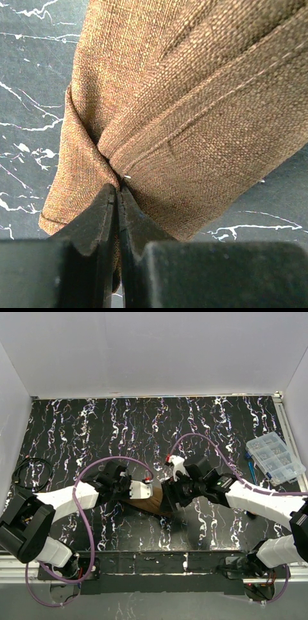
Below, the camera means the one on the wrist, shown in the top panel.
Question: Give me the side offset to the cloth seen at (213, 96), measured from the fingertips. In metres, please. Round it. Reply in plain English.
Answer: The lateral shift required before the jaws line up with the cloth seen at (213, 96) is 0.03 metres to the right.

